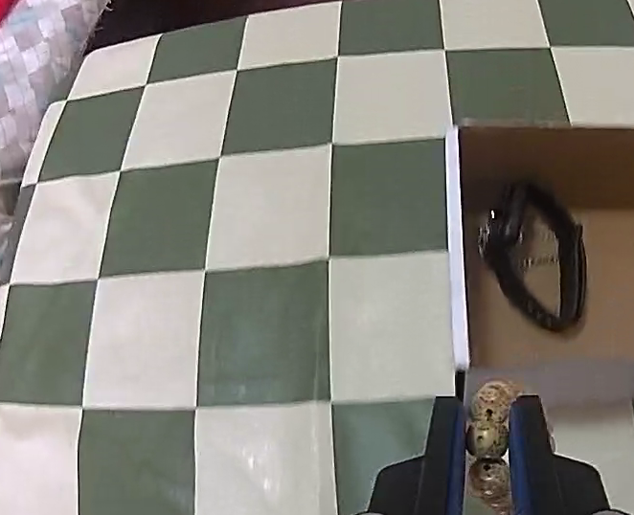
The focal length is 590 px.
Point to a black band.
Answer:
[542, 264]

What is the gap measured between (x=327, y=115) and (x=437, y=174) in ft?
0.290

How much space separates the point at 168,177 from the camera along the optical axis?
0.386 meters

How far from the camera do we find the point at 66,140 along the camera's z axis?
42.5 cm

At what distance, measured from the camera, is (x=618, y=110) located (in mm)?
344

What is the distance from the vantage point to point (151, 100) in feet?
1.396

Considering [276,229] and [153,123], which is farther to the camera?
[153,123]

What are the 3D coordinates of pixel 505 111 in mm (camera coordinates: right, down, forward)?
(119, -96, 359)

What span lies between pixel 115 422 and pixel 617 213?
1.034 ft

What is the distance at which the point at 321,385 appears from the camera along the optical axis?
301 mm

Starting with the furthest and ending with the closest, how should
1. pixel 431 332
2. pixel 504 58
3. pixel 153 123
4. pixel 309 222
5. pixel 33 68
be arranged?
pixel 33 68, pixel 153 123, pixel 504 58, pixel 309 222, pixel 431 332

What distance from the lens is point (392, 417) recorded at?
28.6 cm

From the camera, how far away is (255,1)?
116.7 cm

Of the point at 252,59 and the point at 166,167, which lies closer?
the point at 166,167

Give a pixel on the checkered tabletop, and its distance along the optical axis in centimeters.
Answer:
(249, 337), 32.2 centimeters

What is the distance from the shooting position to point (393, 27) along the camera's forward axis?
41.5cm

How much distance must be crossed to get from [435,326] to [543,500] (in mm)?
230

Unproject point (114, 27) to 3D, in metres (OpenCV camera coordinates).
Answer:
(-0.492, -0.508, 1.224)

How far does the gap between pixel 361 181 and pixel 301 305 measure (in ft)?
0.281
